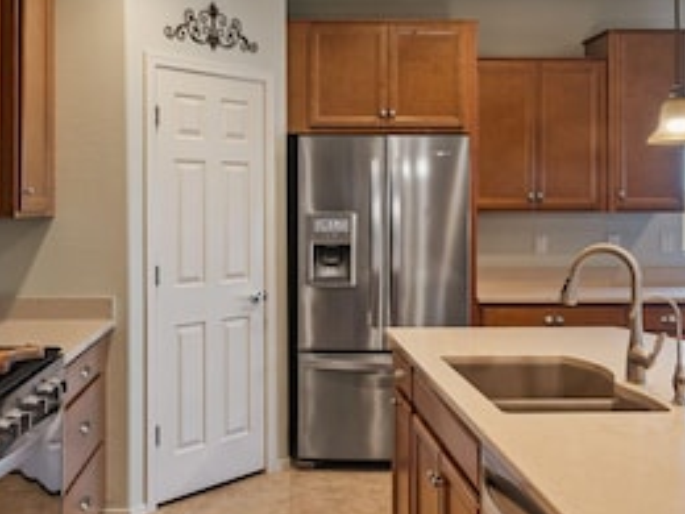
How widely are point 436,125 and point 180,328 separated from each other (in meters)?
1.77

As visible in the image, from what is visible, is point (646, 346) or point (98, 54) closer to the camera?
point (646, 346)

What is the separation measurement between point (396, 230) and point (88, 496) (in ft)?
6.52

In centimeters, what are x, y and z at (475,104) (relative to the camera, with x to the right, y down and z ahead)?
(71, -84, 441)

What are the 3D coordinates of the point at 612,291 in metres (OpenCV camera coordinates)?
(1.50, 0.18, 4.73)

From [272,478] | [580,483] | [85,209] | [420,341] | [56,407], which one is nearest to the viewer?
[580,483]

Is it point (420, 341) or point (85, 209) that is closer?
point (420, 341)

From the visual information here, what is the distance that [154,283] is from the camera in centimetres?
357

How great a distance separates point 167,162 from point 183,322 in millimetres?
749

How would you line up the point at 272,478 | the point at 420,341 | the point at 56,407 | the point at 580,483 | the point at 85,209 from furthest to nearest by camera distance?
the point at 272,478 > the point at 85,209 > the point at 420,341 > the point at 56,407 > the point at 580,483

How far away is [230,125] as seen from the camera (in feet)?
12.8

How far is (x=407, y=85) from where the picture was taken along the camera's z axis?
4.36m

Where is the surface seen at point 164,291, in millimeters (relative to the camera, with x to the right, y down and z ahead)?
(-821, 150, 3629)

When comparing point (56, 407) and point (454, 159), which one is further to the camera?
point (454, 159)

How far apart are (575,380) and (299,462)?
2052 mm

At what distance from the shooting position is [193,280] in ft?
12.3

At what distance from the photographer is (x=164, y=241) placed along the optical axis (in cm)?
362

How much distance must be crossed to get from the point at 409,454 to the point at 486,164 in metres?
2.35

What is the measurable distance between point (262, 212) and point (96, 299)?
3.27 feet

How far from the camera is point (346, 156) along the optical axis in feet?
13.6

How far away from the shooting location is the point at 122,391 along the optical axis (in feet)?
11.5

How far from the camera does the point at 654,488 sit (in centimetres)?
146

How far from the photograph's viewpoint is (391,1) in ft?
16.2
